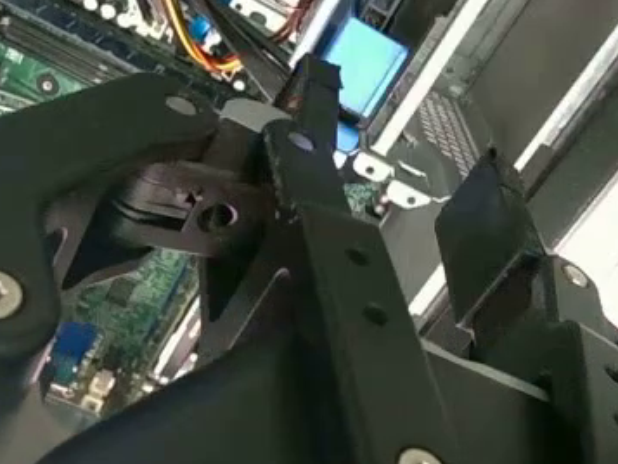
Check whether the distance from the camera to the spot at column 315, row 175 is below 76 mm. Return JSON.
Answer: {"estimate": false}
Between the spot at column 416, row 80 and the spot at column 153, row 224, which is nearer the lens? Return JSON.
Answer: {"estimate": "spot at column 153, row 224"}
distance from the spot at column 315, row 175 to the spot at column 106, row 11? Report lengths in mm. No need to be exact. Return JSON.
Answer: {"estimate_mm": 272}
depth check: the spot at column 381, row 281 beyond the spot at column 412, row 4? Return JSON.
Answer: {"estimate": false}
